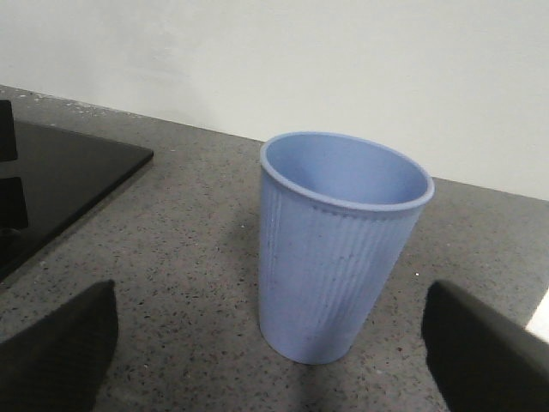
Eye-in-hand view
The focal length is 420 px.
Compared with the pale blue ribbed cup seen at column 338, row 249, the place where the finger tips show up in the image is lower.
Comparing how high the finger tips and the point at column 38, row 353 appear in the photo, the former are higher.
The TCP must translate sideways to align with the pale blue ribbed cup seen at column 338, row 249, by 2.4 cm to the right.
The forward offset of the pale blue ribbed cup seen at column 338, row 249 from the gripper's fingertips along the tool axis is 5.0 cm.
